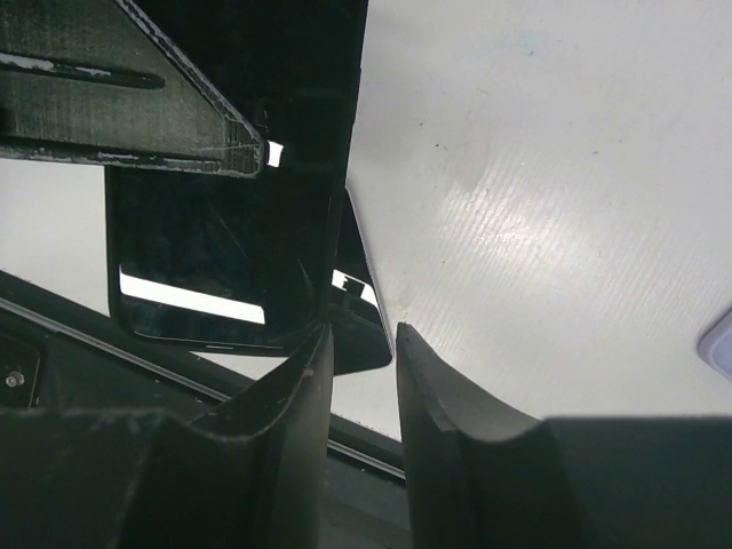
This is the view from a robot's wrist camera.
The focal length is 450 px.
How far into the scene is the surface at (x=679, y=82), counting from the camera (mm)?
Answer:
approximately 277 mm
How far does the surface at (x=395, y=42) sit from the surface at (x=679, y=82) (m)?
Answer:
approximately 0.181 m
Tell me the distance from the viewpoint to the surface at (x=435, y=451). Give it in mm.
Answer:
approximately 62 mm
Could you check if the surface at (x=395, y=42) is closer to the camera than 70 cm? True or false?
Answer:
true
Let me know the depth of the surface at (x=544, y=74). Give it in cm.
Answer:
approximately 28.5 cm
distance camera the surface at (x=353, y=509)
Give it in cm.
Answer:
approximately 38.0 cm
